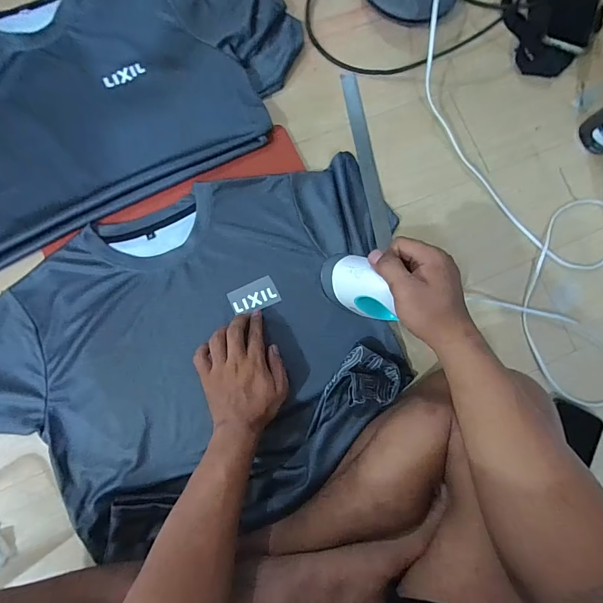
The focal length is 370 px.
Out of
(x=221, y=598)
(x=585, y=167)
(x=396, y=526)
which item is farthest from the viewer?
(x=585, y=167)

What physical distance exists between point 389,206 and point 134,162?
388mm

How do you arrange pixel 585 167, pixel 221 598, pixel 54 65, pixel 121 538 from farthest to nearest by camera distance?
pixel 585 167 → pixel 54 65 → pixel 121 538 → pixel 221 598

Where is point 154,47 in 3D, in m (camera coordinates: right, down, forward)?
(-0.218, -0.376, 0.543)

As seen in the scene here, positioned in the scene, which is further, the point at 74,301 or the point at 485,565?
the point at 74,301

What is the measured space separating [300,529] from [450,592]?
160mm

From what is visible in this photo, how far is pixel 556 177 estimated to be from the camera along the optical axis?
0.589 meters

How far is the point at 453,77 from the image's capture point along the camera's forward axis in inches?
23.56

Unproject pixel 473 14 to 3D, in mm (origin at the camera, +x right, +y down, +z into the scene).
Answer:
(288, -482, 615)

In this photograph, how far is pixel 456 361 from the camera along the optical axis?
342 millimetres

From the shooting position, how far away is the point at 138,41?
1.774 ft

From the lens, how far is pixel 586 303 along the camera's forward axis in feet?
1.976

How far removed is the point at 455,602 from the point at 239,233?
48.6cm

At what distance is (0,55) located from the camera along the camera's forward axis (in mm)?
524

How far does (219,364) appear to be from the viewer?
45.6 centimetres

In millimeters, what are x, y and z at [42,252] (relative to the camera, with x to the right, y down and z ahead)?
(-354, -68, 500)

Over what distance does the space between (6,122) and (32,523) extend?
54.7 centimetres

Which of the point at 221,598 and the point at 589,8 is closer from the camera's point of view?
the point at 221,598

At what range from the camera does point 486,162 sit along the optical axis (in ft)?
1.908

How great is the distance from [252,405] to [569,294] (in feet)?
1.700

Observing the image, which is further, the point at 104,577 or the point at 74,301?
the point at 74,301

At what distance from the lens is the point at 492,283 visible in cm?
56.2

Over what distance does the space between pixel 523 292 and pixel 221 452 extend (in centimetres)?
48.8
